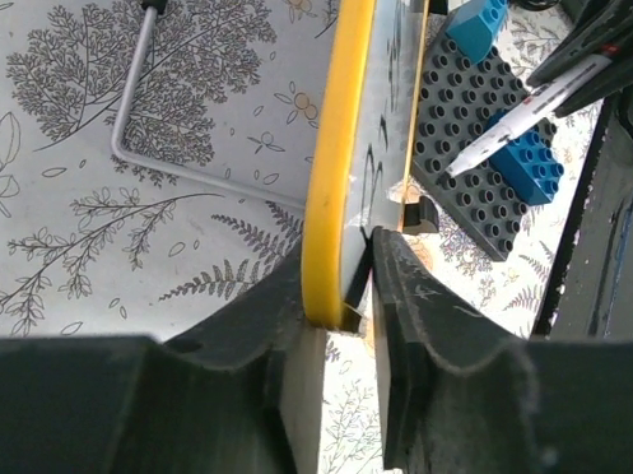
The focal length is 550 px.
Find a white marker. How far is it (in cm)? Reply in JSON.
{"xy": [553, 92], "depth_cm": 21.1}
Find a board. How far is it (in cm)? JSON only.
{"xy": [369, 28], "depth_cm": 10.3}
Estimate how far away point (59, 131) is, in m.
0.223
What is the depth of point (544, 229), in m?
0.416
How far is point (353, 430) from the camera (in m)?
0.283
